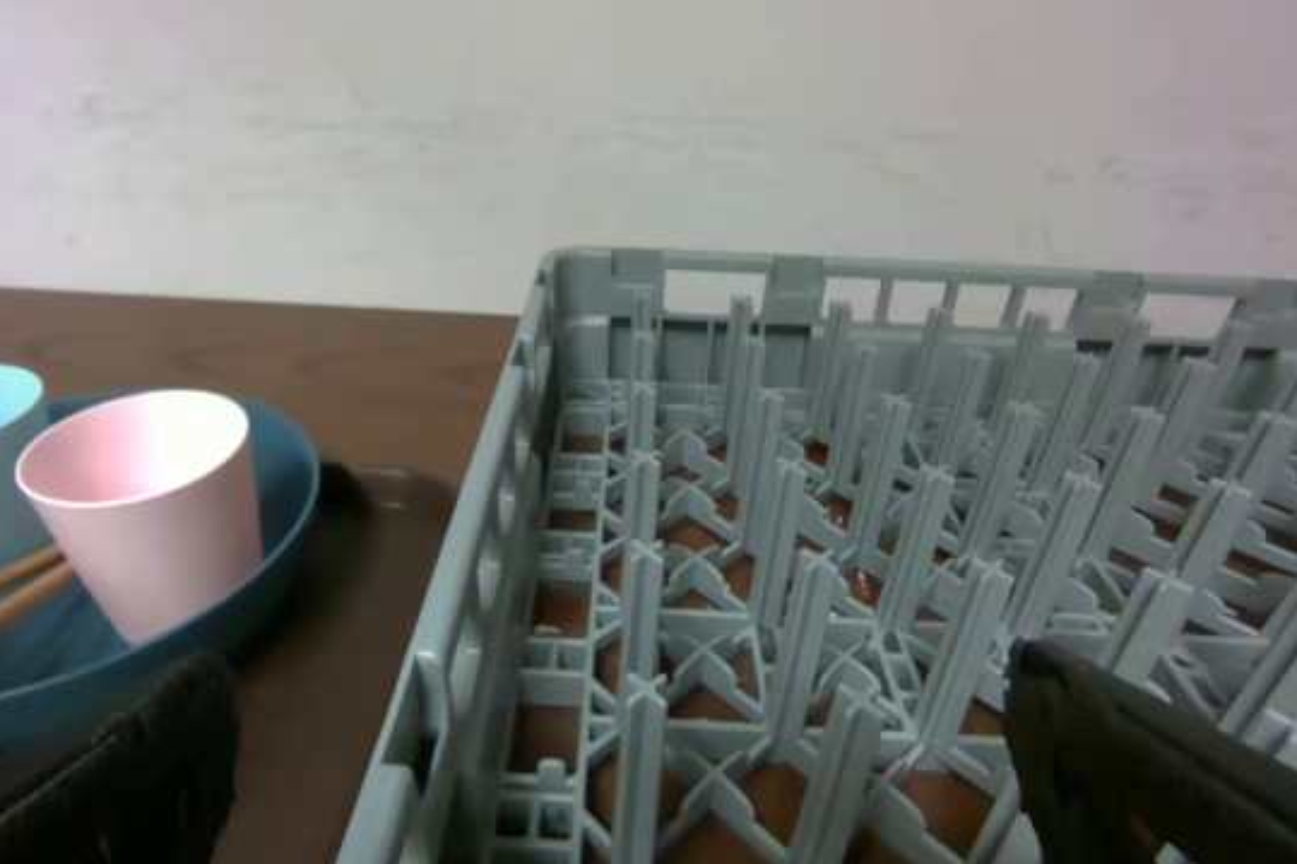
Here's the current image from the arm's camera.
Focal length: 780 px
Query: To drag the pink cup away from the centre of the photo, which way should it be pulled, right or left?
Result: left
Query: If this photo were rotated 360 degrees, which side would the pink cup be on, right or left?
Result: left
